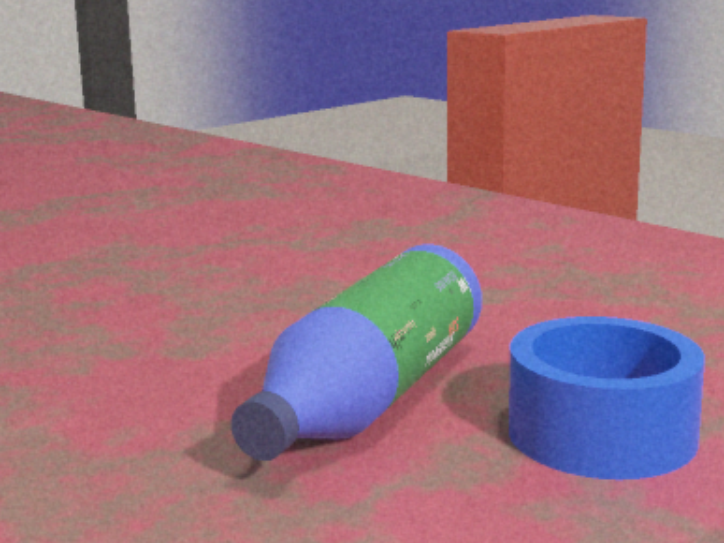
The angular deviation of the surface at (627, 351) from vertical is 0°.
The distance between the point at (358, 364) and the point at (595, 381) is 4.6 in.
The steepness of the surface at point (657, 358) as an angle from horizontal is 90°.
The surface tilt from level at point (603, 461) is 90°.
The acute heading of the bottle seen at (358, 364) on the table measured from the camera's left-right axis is 64°.
